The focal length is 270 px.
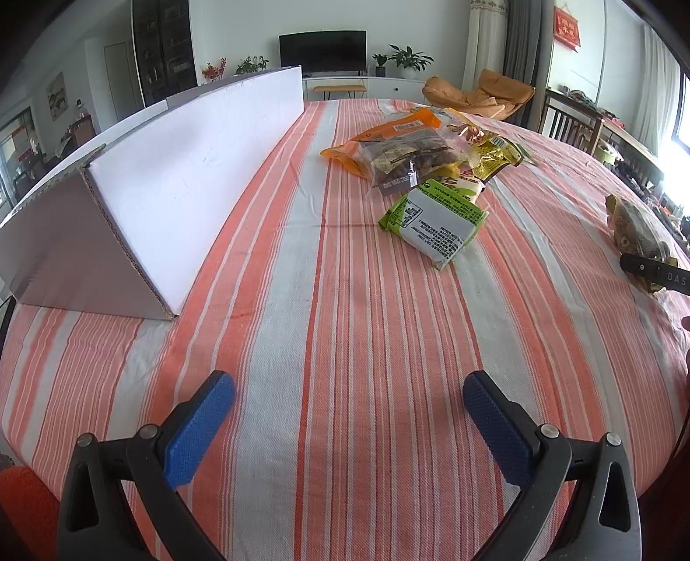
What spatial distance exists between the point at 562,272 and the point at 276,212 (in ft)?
0.746

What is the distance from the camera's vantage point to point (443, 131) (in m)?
0.226

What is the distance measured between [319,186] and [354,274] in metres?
0.111

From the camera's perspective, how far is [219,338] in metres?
0.126

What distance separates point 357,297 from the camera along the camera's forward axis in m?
0.143

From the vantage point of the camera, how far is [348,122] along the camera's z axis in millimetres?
382

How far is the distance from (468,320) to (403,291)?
0.039m

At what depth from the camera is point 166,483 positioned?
39 millimetres

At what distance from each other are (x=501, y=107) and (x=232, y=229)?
1939mm

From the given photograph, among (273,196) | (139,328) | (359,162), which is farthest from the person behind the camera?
(359,162)

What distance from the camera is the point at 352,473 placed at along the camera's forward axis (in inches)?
3.31

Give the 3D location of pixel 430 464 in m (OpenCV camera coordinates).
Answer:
(0.034, 0.072, 0.085)

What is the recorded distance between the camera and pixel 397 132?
247 millimetres

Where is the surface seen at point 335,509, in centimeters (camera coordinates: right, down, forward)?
(-0.4, 8.5, 7.4)

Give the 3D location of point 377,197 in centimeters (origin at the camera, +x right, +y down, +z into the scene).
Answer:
(2.6, -6.8, 21.3)

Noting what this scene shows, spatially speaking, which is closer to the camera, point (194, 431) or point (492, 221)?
point (194, 431)

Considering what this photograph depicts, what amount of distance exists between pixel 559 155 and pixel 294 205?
1.830 feet

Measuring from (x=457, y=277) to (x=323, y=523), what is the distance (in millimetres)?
145

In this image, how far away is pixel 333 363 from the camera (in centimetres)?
11.7

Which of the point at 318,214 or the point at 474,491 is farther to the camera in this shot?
the point at 318,214

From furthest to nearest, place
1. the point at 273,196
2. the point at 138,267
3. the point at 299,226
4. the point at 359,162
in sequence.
1. the point at 359,162
2. the point at 273,196
3. the point at 299,226
4. the point at 138,267

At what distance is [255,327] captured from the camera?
0.429 feet

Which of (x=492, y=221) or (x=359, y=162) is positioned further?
(x=359, y=162)
